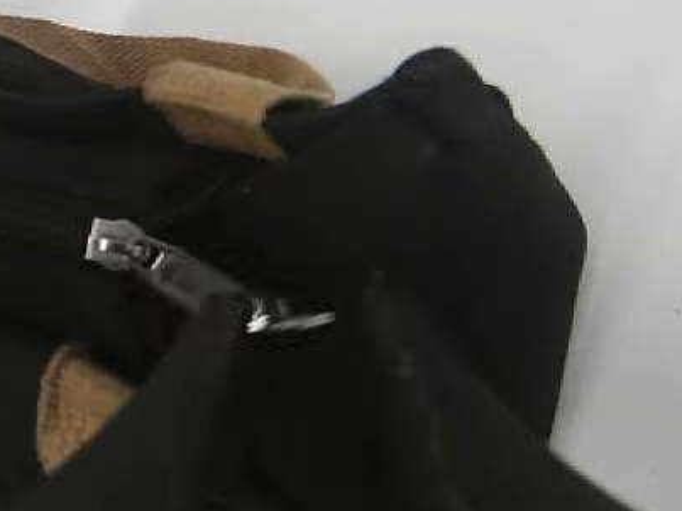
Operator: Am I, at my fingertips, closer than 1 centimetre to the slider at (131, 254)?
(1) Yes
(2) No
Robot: 2
